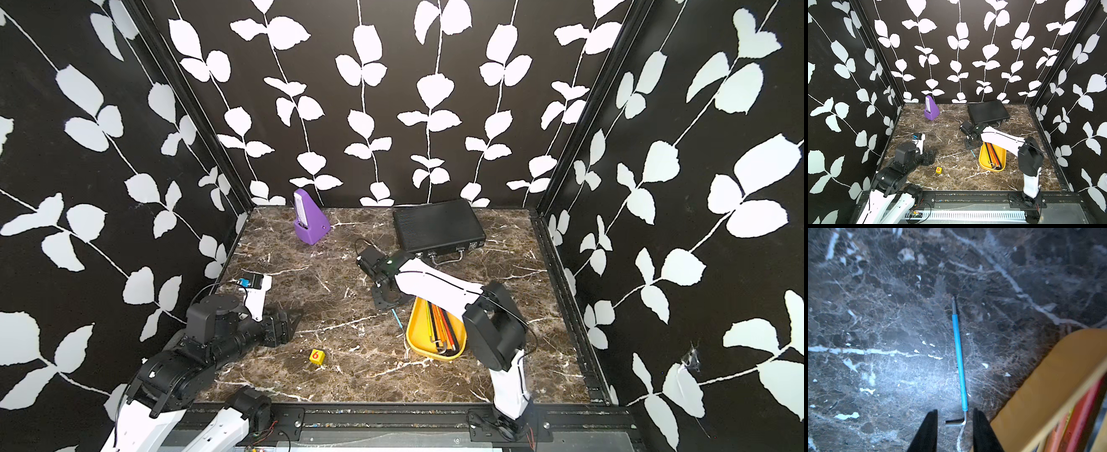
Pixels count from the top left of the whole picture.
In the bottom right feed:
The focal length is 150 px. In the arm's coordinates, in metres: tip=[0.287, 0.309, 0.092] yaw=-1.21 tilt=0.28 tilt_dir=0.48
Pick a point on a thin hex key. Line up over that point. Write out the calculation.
Thin hex key: pixel (959, 358)
Going straight down, the gripper lands at: (956, 366)
Gap right in the image ≈ 0.004 m
Gap up in the image ≈ 0.009 m
Image right, in the arm's axes = (cos(yaw), sin(yaw)) = (cos(-1.21), sin(-1.21)) = (0.353, -0.936)
Image up, in the arm's axes = (-sin(yaw), cos(yaw)) = (0.936, 0.353)
Move = gap right × image right + gap up × image up = 0.004 × (0.353, -0.936) + 0.009 × (0.936, 0.353) = (0.010, -0.001) m
Goal = tip + move = (0.287, 0.309) + (0.010, -0.001) = (0.297, 0.308) m
Distance to move = √(0.010² + (-0.001)²) = 0.010 m
Lined up before moving (within 0.02 m)? 0.010 < 0.02, so yes
